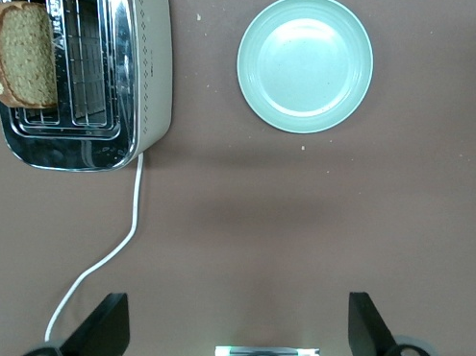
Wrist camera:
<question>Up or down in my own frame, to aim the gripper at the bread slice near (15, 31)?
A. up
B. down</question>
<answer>A</answer>
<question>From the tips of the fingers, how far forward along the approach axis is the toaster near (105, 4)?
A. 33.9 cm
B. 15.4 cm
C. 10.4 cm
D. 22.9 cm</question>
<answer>D</answer>
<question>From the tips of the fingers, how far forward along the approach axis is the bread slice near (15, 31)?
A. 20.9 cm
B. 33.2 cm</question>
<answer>A</answer>
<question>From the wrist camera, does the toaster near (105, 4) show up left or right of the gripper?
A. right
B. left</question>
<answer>B</answer>
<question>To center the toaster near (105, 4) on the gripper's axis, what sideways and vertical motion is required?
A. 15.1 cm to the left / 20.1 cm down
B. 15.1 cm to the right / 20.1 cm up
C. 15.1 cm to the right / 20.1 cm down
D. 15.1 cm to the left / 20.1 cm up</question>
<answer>D</answer>
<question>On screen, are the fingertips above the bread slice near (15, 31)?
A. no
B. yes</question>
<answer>A</answer>
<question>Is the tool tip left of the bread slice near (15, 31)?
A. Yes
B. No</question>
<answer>B</answer>
